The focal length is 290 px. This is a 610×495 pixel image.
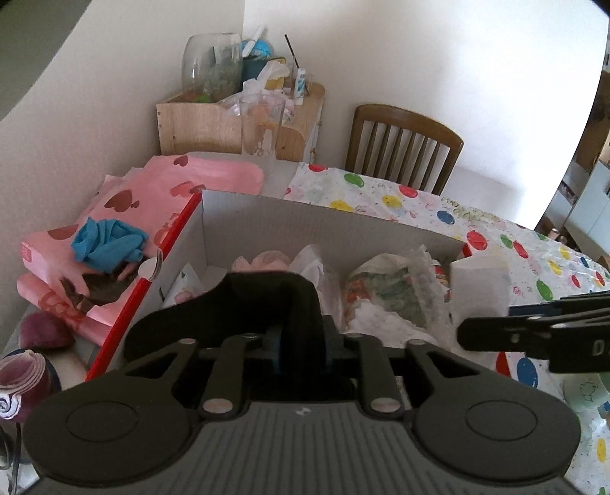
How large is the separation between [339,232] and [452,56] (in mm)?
1050

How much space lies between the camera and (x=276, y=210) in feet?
0.88

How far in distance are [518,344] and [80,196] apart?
0.58m

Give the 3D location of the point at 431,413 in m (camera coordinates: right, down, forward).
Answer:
(0.029, 0.036, 0.052)

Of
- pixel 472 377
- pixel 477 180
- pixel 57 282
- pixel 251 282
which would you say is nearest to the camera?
pixel 472 377

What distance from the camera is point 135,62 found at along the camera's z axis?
1.299 feet

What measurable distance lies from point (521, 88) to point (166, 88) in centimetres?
129.9

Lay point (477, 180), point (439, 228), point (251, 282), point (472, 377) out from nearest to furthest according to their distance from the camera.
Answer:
point (472, 377) → point (251, 282) → point (439, 228) → point (477, 180)

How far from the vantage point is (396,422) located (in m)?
0.05

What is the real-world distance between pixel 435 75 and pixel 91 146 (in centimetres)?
112.7

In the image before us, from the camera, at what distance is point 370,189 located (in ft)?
1.70

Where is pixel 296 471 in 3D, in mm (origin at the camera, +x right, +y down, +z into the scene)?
(-1, 39, 40)

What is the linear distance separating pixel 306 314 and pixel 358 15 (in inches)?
43.94

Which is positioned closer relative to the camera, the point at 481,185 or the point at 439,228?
the point at 439,228

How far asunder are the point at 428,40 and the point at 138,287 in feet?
3.85

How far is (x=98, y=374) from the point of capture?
124 mm

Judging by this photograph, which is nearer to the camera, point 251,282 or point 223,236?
point 251,282

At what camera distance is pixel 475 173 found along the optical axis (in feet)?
3.60

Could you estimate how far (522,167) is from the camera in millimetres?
1014

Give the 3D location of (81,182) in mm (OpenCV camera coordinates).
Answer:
(-379, -124, 370)

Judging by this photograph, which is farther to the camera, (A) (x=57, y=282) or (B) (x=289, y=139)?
(B) (x=289, y=139)

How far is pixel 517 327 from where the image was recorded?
0.11 meters

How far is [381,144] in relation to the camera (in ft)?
3.54
